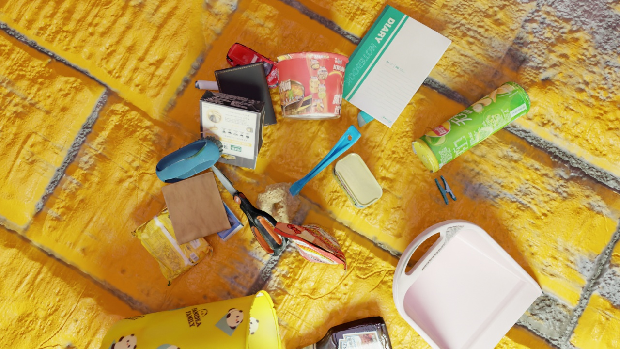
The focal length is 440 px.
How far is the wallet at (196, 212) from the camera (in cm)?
82.8
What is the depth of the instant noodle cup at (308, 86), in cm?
82.0
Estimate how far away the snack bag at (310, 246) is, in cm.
75.2
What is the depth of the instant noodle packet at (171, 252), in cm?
84.2
